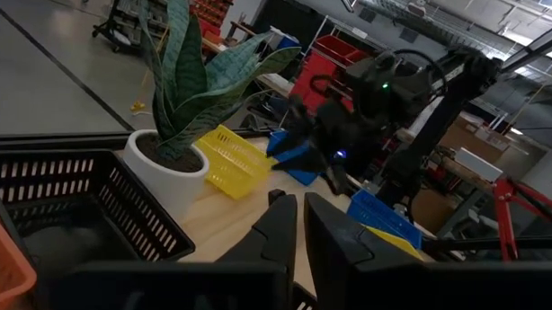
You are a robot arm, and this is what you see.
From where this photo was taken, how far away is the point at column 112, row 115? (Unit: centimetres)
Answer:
212.1cm
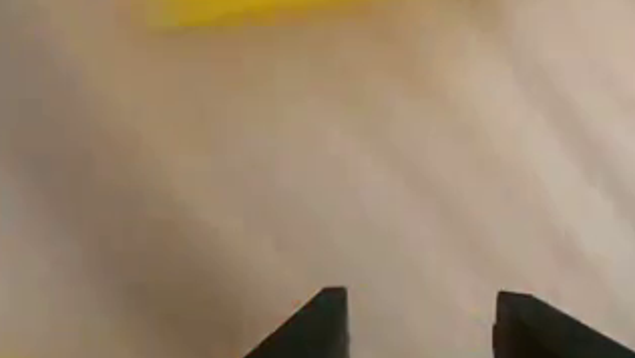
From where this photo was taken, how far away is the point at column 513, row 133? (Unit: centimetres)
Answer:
20.5cm
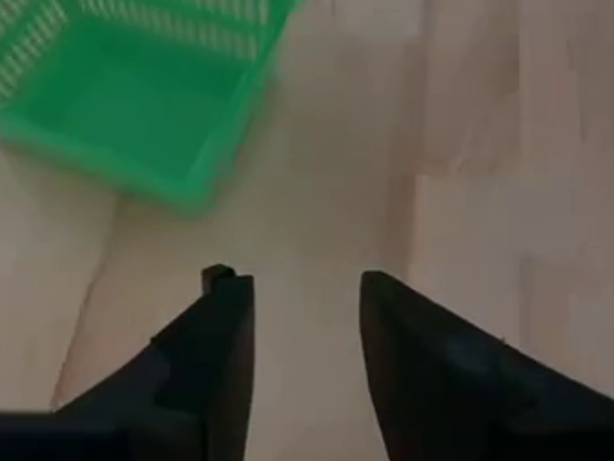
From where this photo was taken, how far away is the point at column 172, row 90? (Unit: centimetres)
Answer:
30.9cm
